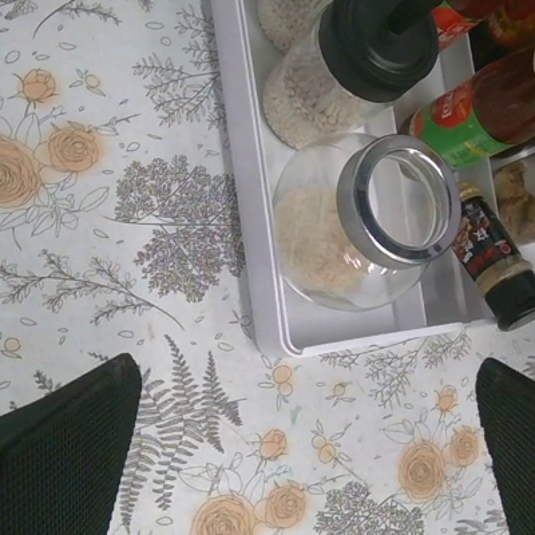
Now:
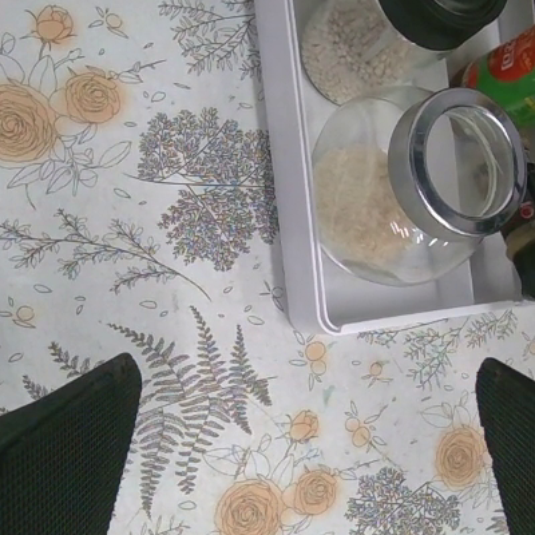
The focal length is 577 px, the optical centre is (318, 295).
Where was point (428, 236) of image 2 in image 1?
[377, 265]
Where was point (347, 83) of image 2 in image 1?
[303, 131]
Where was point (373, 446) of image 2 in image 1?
[339, 461]
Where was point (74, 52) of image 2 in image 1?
[56, 109]
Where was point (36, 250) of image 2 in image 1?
[22, 287]
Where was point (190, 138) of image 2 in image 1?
[163, 183]
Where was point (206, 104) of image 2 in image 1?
[177, 153]
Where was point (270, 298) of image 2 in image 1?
[239, 326]
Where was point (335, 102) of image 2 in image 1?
[294, 147]
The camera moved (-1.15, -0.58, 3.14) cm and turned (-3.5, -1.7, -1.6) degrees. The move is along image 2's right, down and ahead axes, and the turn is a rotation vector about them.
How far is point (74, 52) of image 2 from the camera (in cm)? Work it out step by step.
Match in image 1: (56, 109)
Lens distortion: small
With the camera's turn undone = (56, 109) rotated by (3.5, 1.7, 1.6) degrees = (77, 65)
Parallax in y = 65 - 52 = 13 px
Pixels from centre = 65 - 295 = -230 px
Depth = (focal length * move down - pixels from centre * move ahead) / parallax = (577 * (-0.58) - (-230) * 3.14) / 13 = (-334.66 - (-722.2)) / 13 = 387.54 / 13 = 29.8 cm
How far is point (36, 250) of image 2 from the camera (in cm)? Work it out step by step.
Match in image 1: (22, 287)
Lens distortion: small
With the camera's turn undone = (22, 287) rotated by (3.5, 1.7, 1.6) degrees = (43, 244)
Parallax in x = 43 - 36 = 7 px, too small to triangulate
Estimated depth: about 28.1 cm
